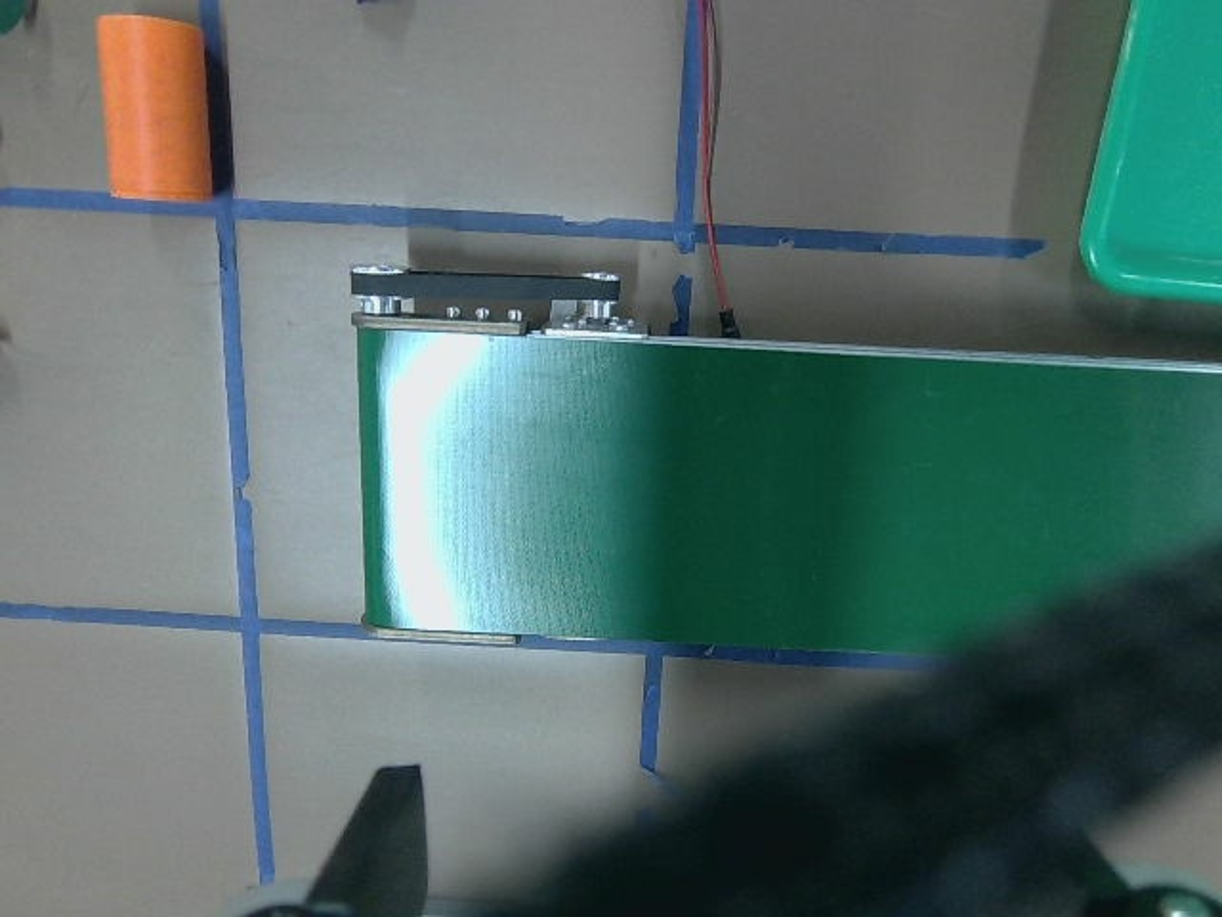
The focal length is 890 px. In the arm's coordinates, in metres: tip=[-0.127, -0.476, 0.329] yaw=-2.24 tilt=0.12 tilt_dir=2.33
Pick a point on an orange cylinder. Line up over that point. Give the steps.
Orange cylinder: pixel (149, 58)
Going straight down, the gripper lands at: (655, 456)
Gap right in the image ≈ -0.232 m
Gap up in the image ≈ 0.187 m
Image right, in the arm's axes = (cos(yaw), sin(yaw)) = (cos(-2.24), sin(-2.24)) = (-0.620, -0.784)
Image up, in the arm's axes = (-sin(yaw), cos(yaw)) = (0.784, -0.620)
Move = gap right × image right + gap up × image up = -0.232 × (-0.620, -0.784) + 0.187 × (0.784, -0.620) = (0.290, 0.066) m
New position = tip + move = (-0.127, -0.476) + (0.290, 0.066) = (0.163, -0.410) m
Distance to move = √(0.290² + 0.066²) = 0.297 m
Lined up already (within 0.02 m)? 0.297 ≥ 0.02, so no
